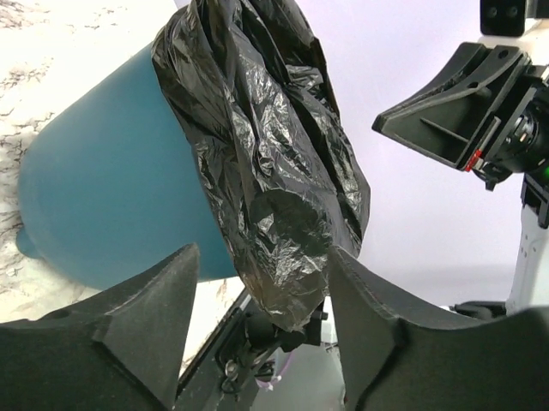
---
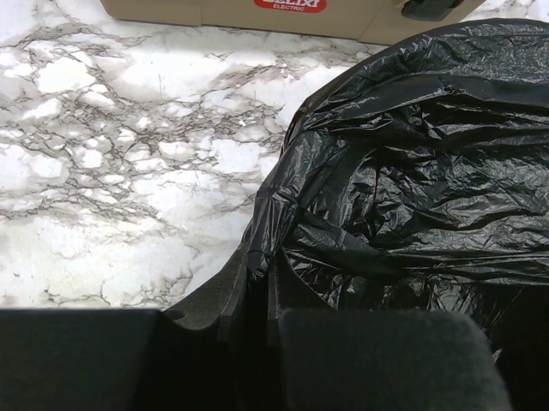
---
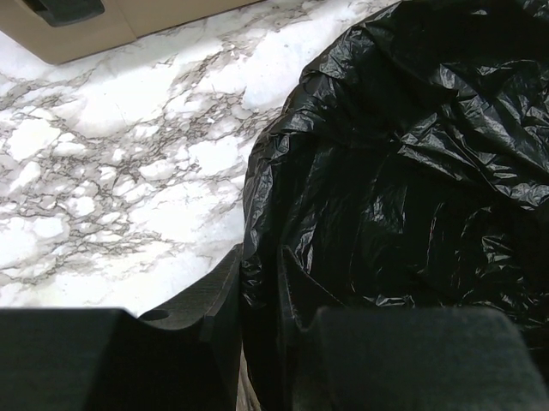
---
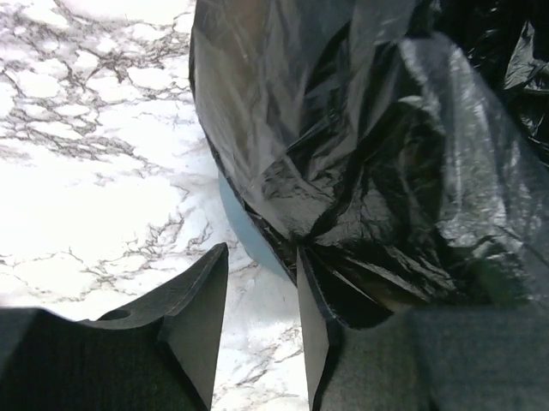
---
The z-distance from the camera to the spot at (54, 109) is 293mm.
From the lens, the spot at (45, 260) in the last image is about 273mm away.
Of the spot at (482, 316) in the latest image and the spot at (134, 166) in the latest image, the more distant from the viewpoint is the spot at (134, 166) in the latest image.
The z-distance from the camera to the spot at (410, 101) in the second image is 143mm.
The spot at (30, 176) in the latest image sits 279mm from the camera.
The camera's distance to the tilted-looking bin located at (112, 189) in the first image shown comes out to 237mm.
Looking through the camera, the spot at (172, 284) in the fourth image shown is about 98mm away.
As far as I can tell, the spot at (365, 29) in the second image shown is 412mm from the camera.
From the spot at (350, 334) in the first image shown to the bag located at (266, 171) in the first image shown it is 94mm.
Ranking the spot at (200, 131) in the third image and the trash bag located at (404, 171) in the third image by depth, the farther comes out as the spot at (200, 131) in the third image.
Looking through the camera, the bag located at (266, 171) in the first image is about 169mm away.
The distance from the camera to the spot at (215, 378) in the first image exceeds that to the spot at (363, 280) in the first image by 386mm.
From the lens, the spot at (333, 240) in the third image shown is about 162mm away.
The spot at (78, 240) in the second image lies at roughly 354mm from the camera.
